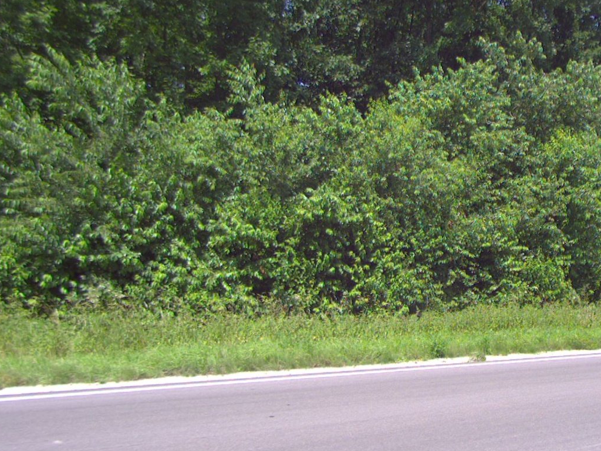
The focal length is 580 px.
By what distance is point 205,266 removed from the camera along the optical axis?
41.5ft

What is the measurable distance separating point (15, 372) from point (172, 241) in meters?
5.10

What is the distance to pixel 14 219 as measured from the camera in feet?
35.9

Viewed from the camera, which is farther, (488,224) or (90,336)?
(488,224)

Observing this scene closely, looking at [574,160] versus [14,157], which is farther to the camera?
[574,160]

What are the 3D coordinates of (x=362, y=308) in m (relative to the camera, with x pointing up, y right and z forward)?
(-1.89, 1.48, 13.53)

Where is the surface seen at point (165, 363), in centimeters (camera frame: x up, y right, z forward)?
(-187, -188, 834)

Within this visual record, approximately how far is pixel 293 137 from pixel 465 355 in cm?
567

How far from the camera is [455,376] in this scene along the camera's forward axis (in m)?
7.67

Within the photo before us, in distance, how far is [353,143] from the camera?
14318 mm

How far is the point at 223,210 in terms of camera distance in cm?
1323

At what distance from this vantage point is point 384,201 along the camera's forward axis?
13.6 m

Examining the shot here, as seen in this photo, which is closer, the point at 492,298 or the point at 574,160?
the point at 492,298

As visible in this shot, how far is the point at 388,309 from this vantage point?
44.2 ft

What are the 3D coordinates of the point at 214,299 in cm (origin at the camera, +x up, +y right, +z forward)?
(-145, -171, 1197)

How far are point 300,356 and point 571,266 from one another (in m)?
11.5

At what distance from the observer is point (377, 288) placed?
43.4ft

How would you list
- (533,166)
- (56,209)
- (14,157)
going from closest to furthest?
(56,209) → (14,157) → (533,166)

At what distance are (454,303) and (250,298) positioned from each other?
5836mm

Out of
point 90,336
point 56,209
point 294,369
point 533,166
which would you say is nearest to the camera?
point 294,369

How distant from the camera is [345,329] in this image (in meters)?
11.2

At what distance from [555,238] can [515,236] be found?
1126 mm

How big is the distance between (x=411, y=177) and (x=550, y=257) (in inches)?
210
